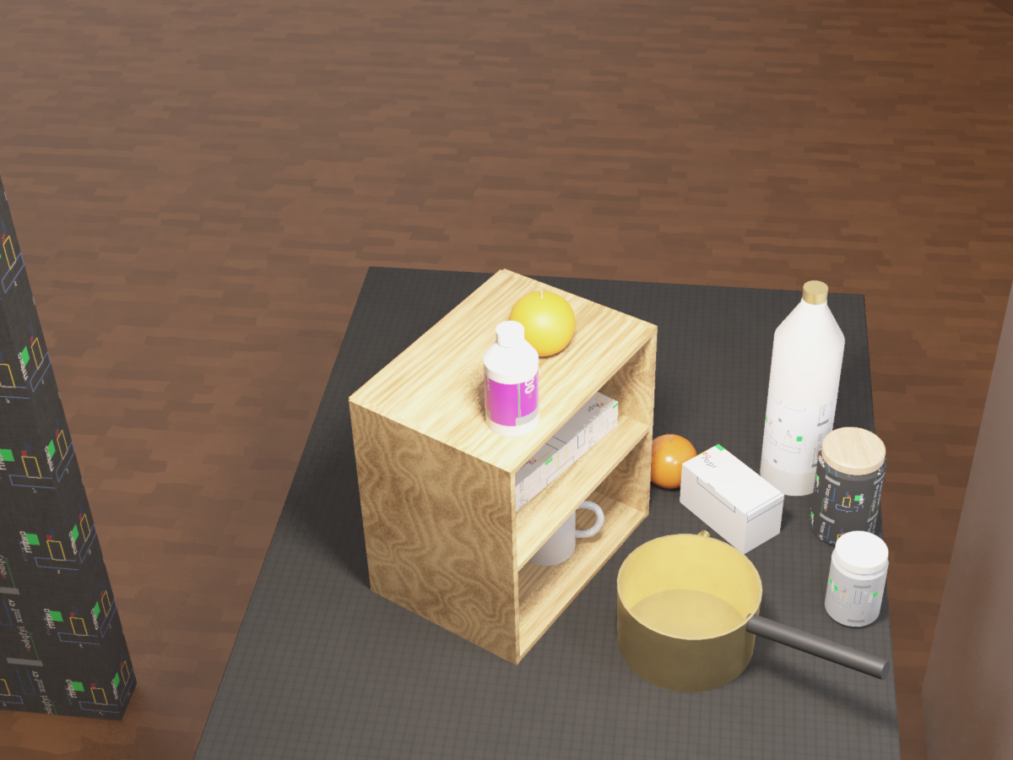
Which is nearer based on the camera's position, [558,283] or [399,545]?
[399,545]

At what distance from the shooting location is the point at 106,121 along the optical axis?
483.8 cm

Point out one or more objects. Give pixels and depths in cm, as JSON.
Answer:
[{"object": "bottle", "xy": [511, 382], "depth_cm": 164.2}, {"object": "jar", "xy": [847, 484], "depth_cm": 190.6}]

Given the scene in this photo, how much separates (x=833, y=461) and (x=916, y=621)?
135.5 centimetres

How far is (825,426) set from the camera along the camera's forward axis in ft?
6.535

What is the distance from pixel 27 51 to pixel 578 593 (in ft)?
13.042

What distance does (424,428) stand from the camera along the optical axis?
1.704m

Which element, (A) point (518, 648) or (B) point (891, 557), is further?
(B) point (891, 557)

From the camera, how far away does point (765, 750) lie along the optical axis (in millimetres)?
1734

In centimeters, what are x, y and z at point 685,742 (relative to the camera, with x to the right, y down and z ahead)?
(20.3, 41.3, 174.5)

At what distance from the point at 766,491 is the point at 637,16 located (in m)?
3.642

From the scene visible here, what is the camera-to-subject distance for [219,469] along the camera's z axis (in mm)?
3542

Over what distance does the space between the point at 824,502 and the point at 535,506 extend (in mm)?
389

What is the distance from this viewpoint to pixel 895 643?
3083 mm

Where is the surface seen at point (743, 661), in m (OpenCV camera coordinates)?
(0.279, 0.332, 1.809)

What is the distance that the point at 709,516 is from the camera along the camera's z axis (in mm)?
2005

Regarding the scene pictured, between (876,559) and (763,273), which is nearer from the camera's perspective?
(876,559)

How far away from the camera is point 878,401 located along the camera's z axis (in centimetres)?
367.3
